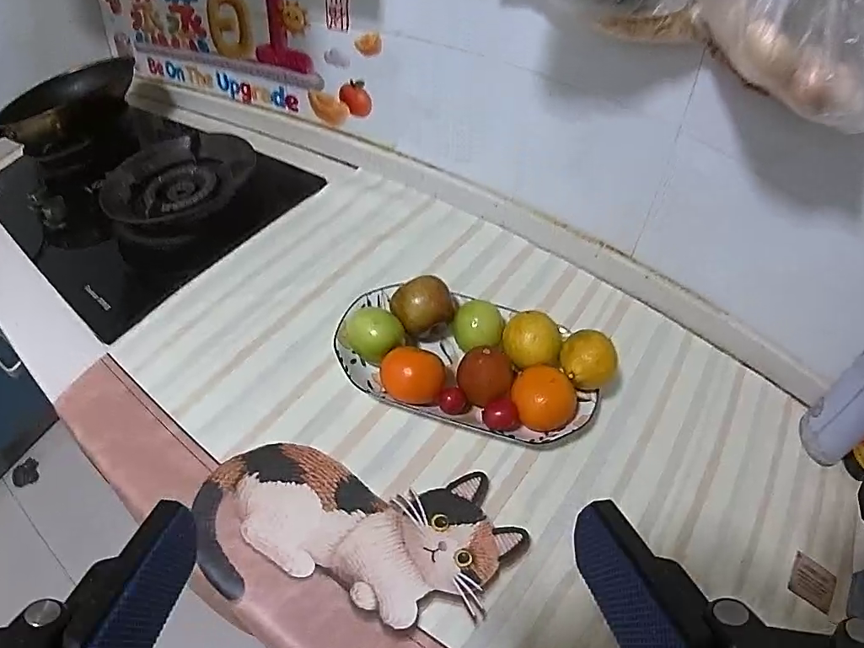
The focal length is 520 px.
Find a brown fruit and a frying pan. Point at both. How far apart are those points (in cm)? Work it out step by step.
Brown fruit: pixel (485, 374), depth ≈ 47.3 cm
Frying pan: pixel (77, 100), depth ≈ 71.8 cm
Difference across the image ≈ 79.6 cm
Depth difference = 71.8 − 47.3 = 24.5 cm
Total distance = √(difference across the image² + depth difference²) = √(79.6² + 24.5²) = 83.3 cm
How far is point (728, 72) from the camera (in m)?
0.361
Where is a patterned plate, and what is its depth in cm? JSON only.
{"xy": [362, 374], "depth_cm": 52.3}
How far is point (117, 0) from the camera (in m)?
0.846
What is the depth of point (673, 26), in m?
0.338
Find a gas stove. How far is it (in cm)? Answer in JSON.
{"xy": [119, 214], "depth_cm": 65.1}
